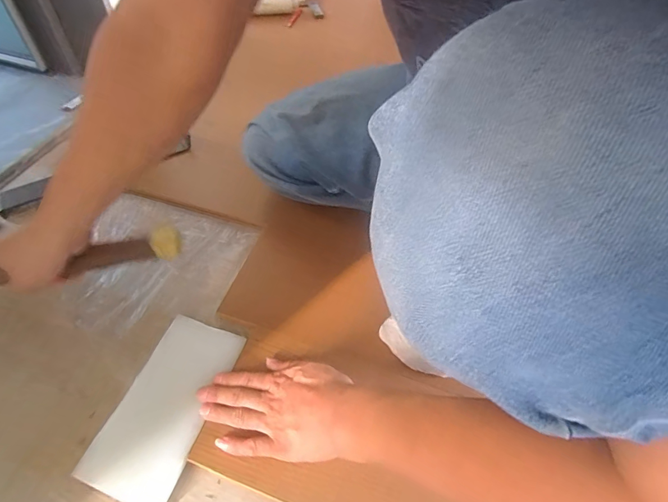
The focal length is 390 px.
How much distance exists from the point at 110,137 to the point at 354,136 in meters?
0.283

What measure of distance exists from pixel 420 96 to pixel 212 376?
449mm

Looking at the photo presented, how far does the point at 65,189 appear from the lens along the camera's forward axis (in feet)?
1.256

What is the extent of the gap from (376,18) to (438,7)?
1.181 metres

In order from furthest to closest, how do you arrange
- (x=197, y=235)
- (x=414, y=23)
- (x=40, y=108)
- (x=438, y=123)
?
(x=40, y=108), (x=197, y=235), (x=414, y=23), (x=438, y=123)

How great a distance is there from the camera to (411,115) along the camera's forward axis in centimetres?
12.0

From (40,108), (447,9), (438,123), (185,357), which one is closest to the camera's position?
(438,123)

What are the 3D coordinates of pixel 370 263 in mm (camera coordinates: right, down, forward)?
(50, 17, 564)

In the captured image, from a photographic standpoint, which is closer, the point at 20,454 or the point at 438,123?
the point at 438,123

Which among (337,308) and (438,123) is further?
(337,308)

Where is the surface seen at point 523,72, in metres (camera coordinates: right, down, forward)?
(0.047, -0.044, 0.099)

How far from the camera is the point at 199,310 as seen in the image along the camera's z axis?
54.3 centimetres

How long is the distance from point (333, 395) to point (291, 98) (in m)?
0.388

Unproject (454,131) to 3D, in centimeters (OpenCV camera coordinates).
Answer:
(3.3, -3.3, 10.9)

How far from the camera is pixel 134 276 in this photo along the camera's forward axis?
0.572 m

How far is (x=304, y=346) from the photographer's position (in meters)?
0.498

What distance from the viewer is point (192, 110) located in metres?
0.381

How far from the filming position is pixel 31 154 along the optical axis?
2.464 feet

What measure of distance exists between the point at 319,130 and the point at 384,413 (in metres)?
0.350

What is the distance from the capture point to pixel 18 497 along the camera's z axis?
0.398 meters

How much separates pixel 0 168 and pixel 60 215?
0.511m

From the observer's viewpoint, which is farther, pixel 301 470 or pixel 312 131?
pixel 312 131

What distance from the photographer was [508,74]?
101 millimetres
